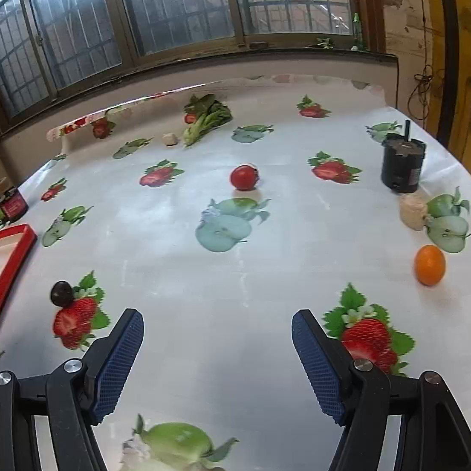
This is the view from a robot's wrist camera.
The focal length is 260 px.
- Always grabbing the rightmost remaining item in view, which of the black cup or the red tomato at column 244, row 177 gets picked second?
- The red tomato.
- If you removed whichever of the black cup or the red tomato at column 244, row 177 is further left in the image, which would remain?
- The black cup.
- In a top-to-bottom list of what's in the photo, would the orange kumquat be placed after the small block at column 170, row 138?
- Yes.
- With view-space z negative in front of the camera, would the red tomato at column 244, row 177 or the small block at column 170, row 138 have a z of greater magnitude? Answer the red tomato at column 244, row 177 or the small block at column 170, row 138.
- The small block.
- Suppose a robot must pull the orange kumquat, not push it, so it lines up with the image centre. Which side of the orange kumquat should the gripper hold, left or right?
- Left.
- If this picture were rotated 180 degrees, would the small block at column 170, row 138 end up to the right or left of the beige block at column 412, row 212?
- Right.
